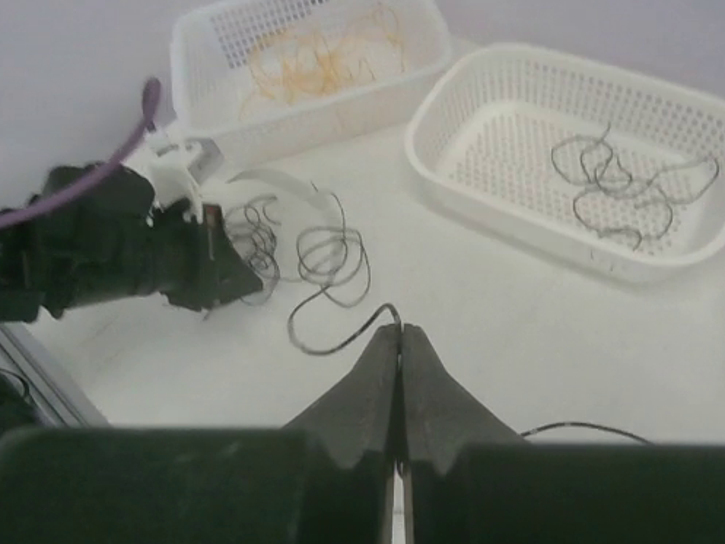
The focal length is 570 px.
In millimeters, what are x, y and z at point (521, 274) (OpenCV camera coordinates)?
(177, 3, 622)

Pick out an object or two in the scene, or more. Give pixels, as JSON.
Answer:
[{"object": "dark wire", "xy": [337, 347]}]

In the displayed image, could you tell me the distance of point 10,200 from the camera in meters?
0.814

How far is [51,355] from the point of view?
2.242ft

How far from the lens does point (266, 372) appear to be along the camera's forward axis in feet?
2.030

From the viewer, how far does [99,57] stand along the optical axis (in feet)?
2.631

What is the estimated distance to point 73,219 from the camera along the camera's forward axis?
422 mm

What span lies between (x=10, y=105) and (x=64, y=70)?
0.265 ft

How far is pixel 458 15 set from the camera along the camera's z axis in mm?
809

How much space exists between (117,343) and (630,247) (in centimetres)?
59.2

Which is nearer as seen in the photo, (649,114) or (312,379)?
(312,379)

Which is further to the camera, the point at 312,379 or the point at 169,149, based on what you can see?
the point at 312,379

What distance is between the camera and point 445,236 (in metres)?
0.667

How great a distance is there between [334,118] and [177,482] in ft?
2.333

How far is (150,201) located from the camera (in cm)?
43.9

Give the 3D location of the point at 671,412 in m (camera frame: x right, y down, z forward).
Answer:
(0.293, 0.133, 0.518)

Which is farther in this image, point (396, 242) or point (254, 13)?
point (254, 13)

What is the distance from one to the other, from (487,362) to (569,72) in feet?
1.216
